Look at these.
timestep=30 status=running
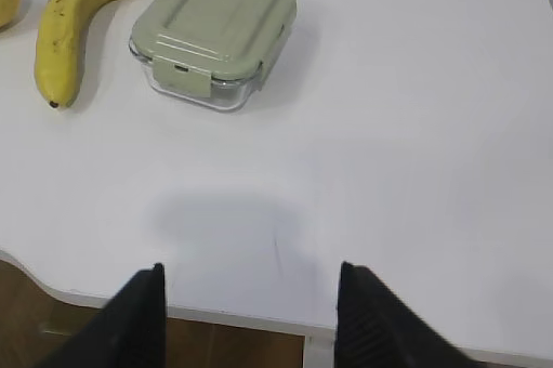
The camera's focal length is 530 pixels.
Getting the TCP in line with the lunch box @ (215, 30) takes 0.8 inches left and 0.7 inches up.
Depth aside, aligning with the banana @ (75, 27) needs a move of 5.4 inches left and 0.6 inches up.
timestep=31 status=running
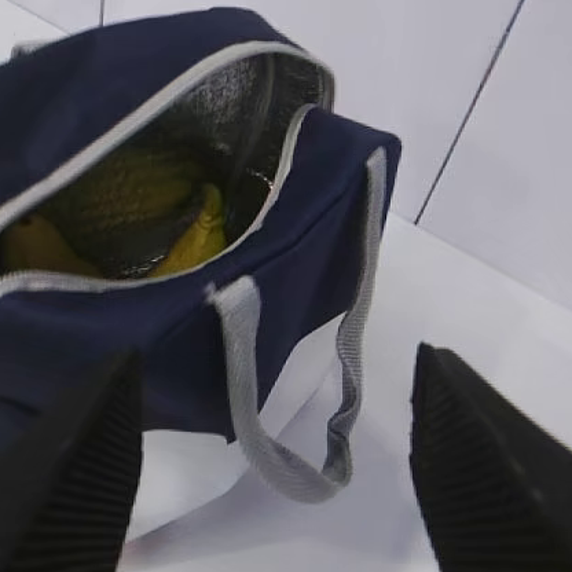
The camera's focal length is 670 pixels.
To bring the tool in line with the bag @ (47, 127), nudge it left.
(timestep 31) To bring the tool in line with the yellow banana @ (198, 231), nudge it left.
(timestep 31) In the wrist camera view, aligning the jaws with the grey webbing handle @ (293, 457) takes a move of 0.3 inches right and 4.3 inches down.
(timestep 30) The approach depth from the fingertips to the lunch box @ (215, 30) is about 12.4 inches.
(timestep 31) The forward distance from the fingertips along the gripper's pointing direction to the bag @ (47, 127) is 6.7 inches.
